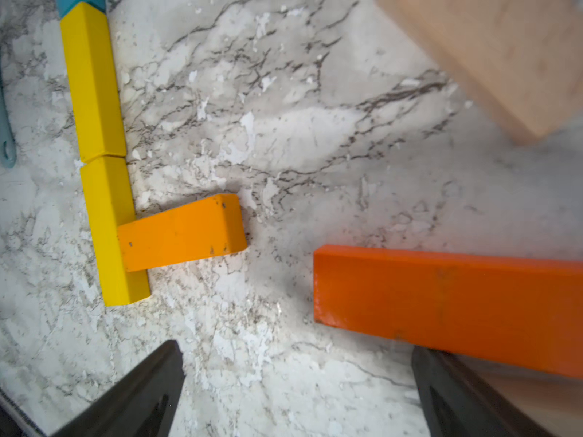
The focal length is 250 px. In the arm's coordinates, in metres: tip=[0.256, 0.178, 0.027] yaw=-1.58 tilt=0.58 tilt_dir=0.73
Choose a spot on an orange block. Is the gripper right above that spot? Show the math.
Orange block: at (540, 314)
Where the gripper would land: (315, 327)
Gap right in the picture ≈ 0.073 m
Gap up in the picture ≈ 0.027 m
Picture right, in the arm's axes = (cos(yaw), sin(yaw)) = (cos(-1.58), sin(-1.58)) = (-0.009, -1.000)
Picture up, in the arm's axes = (-sin(yaw), cos(yaw)) = (1.000, -0.009)
Move = gap right * picture right + gap up * picture up = 0.073 * (-0.009, -1.000) + 0.027 * (1.000, -0.009) = (0.026, -0.073) m
Target = tip + move = (0.256, 0.178) + (0.026, -0.073) = (0.282, 0.105) m
Distance to move = sqrt(0.026^2 + (-0.073)^2) = 0.077 m
Lined up (within 0.02 m)? 0.077 >= 0.02, so no
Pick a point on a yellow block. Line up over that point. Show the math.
Yellow block: at (105, 173)
Where the gripper would land: (315, 327)
Gap right in the picture ≈ -0.138 m
Gap up in the picture ≈ 0.073 m
Picture right, in the arm's axes = (cos(yaw), sin(yaw)) = (cos(-1.58), sin(-1.58)) = (-0.009, -1.000)
Picture up, in the arm's axes = (-sin(yaw), cos(yaw)) = (1.000, -0.009)
Move = gap right * picture right + gap up * picture up = -0.138 * (-0.009, -1.000) + 0.073 * (1.000, -0.009) = (0.074, 0.137) m
Target = tip + move = (0.256, 0.178) + (0.074, 0.137) = (0.330, 0.315) m
Distance to move = sqrt(0.074^2 + 0.137^2) = 0.156 m
Lined up already (within 0.02 m)? 0.156 >= 0.02, so no
